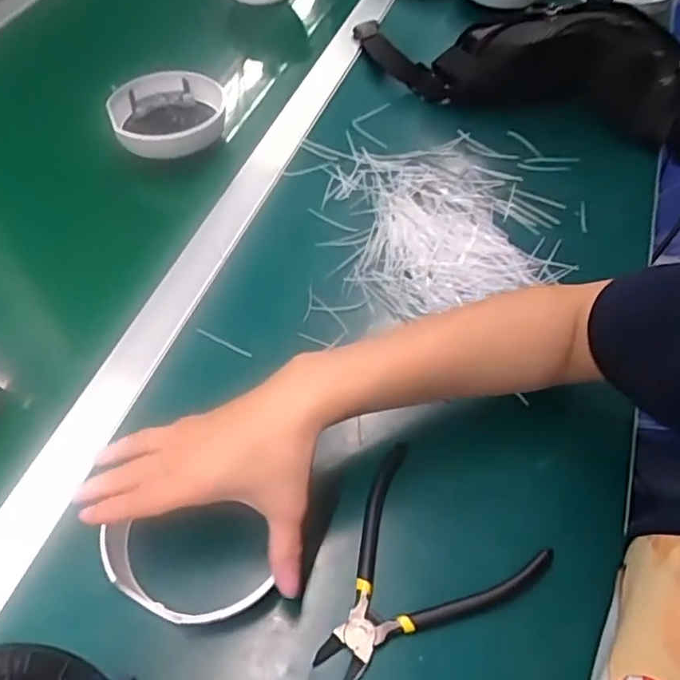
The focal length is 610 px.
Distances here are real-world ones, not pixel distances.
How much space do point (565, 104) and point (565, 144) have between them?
55 mm

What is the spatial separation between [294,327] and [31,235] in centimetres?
61.0

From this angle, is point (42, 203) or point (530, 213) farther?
point (42, 203)

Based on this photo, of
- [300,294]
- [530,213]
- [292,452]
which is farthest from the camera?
[530,213]

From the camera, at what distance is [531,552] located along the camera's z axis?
0.38m

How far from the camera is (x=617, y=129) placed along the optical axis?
2.109 ft

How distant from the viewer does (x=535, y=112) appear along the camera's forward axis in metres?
0.66

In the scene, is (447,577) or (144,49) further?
(144,49)

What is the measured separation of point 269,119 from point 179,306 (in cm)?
50.2

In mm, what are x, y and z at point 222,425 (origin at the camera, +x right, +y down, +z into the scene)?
(-66, 48, 339)

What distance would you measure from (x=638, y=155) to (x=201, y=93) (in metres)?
0.46

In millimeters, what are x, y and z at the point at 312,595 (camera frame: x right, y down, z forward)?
(-17, 156, 366)

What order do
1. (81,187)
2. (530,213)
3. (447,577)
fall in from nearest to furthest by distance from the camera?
1. (447,577)
2. (530,213)
3. (81,187)

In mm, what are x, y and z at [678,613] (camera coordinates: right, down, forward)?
(140, 113, 252)

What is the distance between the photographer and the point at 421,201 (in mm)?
583

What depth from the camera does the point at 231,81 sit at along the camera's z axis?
86.4cm

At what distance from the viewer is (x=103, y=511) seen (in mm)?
341

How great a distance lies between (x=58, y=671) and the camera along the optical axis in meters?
0.25

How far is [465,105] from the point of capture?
673 millimetres

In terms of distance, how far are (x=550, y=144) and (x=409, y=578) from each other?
466mm

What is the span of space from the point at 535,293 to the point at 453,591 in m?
0.19

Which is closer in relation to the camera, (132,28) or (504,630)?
(504,630)

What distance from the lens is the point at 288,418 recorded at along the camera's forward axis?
32.7 centimetres
